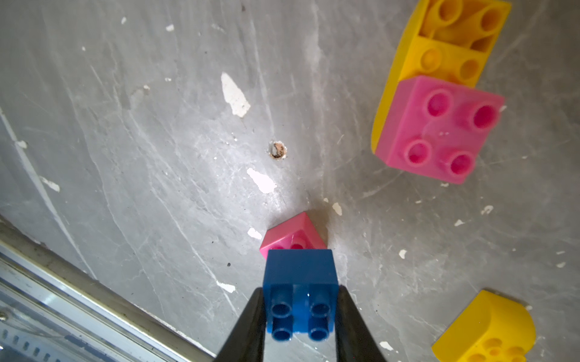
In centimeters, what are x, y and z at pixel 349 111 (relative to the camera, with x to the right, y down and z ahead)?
(3.0, -3.6, 11.3)

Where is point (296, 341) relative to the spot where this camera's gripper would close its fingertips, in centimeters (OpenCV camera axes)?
(-0.1, 7.9, 8.3)

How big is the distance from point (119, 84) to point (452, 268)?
23.9 cm

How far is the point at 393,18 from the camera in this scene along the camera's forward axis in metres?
0.098

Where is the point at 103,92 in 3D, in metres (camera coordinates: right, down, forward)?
(-0.115, -0.050, 0.121)

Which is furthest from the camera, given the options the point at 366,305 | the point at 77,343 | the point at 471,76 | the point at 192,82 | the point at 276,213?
the point at 77,343

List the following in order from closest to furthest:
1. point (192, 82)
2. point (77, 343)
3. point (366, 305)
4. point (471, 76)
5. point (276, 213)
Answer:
point (471, 76) → point (192, 82) → point (276, 213) → point (366, 305) → point (77, 343)

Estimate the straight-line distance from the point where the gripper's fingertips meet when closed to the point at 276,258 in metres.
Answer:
0.019

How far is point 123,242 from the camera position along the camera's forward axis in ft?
0.519

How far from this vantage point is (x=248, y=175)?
0.131m

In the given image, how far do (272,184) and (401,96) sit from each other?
3.25 inches

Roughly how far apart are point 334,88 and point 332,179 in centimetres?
4.9

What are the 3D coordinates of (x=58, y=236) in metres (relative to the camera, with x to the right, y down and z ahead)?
(-0.190, 0.040, 0.162)

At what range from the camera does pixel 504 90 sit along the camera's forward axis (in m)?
0.104

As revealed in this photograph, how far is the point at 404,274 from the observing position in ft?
0.479

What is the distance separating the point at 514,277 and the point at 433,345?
3.08 inches

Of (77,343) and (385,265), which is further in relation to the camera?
(77,343)

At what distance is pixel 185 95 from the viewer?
0.387 ft

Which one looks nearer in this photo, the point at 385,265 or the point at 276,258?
the point at 276,258

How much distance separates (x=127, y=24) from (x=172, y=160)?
0.070 meters

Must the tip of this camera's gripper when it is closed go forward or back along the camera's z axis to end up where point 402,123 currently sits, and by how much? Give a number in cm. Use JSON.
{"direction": "back", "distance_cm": 1.8}

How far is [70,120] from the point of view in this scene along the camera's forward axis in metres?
0.129

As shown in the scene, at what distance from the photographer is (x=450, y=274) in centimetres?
14.3

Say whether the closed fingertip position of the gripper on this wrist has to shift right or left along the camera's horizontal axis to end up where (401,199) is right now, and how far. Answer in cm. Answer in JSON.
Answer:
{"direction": "right", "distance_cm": 6.4}

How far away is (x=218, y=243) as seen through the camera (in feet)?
0.494

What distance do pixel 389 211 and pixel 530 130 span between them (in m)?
0.082

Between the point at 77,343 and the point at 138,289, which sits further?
the point at 77,343
